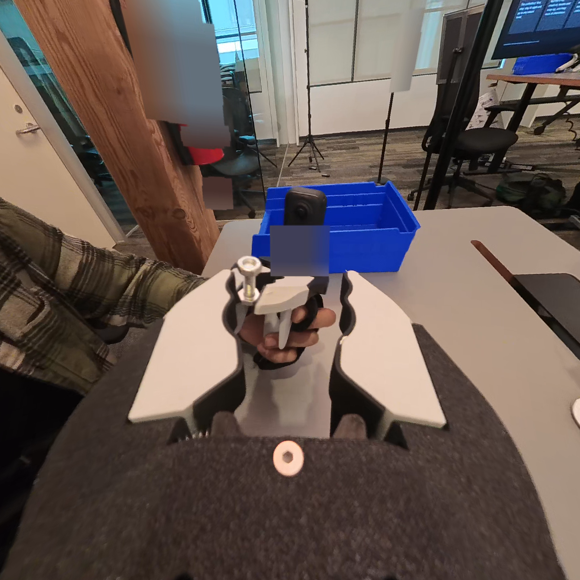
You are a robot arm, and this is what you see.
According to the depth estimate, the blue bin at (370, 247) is 43.1 cm from the camera.
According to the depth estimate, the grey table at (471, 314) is 38.8 cm from the camera.
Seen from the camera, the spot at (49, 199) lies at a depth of 162.5 cm.
